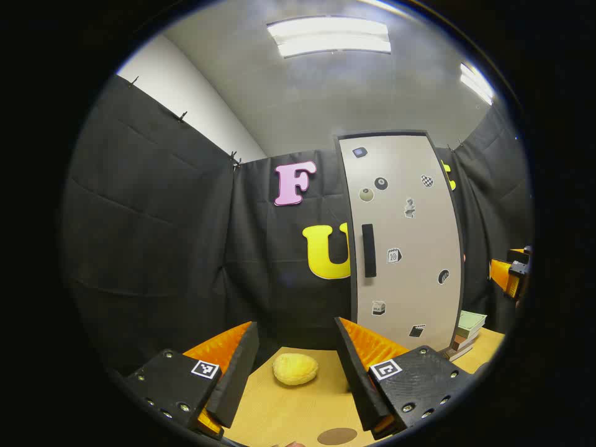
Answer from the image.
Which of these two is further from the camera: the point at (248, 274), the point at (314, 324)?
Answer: The point at (248, 274)
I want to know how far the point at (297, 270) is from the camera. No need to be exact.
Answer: 104 cm
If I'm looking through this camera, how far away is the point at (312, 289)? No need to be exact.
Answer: 98 cm
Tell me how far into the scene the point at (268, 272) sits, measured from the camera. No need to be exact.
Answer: 109 cm
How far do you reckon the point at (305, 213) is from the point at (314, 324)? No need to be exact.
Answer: 71 cm
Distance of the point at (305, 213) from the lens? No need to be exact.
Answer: 115 cm
